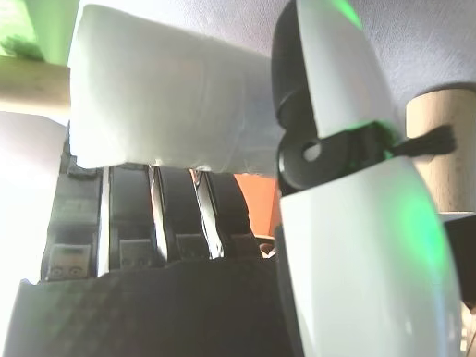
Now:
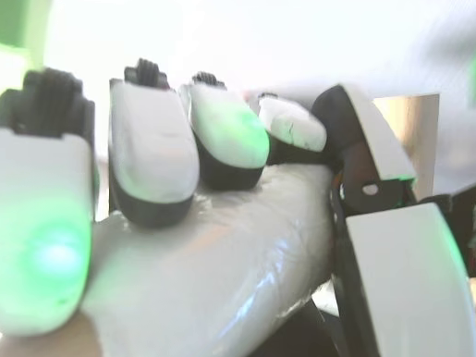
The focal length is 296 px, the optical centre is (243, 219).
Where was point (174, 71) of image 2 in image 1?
hidden
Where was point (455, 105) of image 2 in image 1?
out of view
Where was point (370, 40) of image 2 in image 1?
[462, 59]
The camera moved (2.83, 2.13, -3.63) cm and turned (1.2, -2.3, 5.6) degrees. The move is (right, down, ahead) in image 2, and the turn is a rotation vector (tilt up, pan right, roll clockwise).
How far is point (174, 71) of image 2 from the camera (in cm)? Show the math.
Match in image 1: hidden, so can't triangulate
Depth: about 21.6 cm
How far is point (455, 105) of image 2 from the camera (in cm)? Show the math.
Match in image 1: out of view, so can't triangulate
Depth: about 23.8 cm
